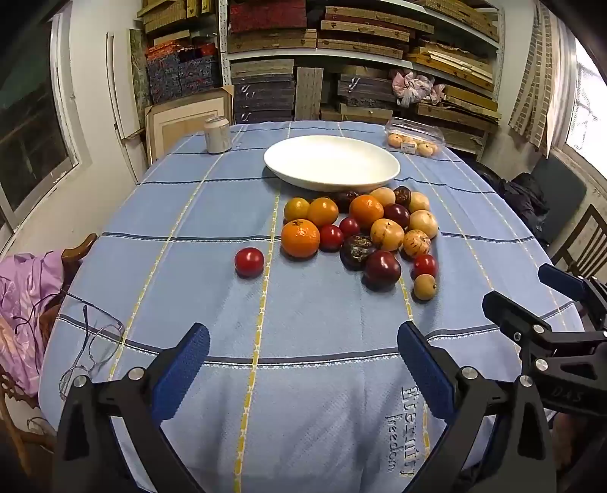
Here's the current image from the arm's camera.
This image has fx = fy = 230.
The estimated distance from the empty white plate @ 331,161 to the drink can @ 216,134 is 11.2 inches.
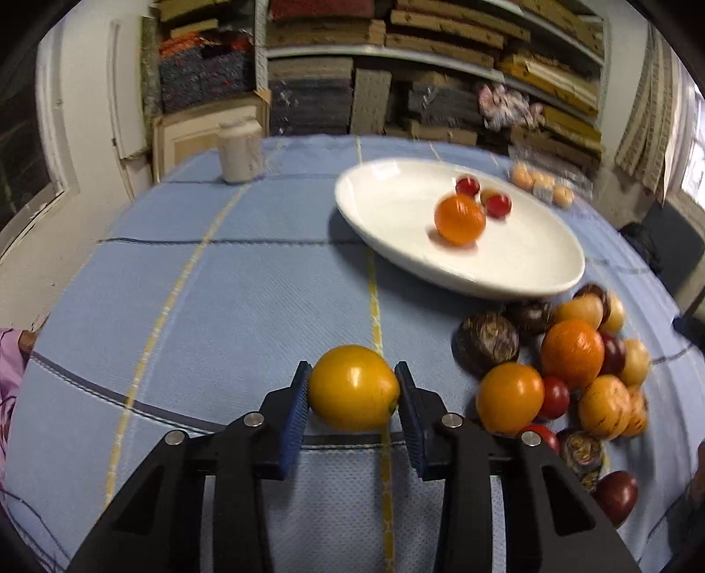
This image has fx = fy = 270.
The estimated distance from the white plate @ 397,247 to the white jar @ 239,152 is 10.8 inches.
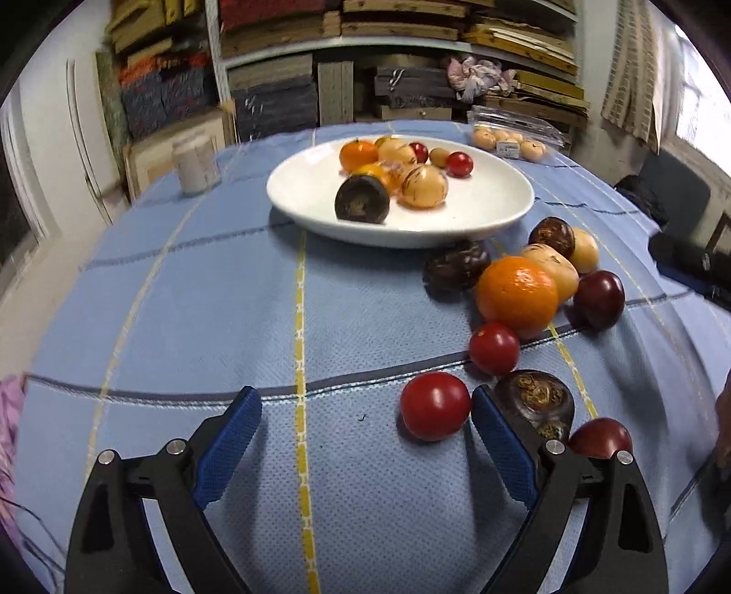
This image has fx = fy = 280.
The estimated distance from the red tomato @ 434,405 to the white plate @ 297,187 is 9.6 inches.
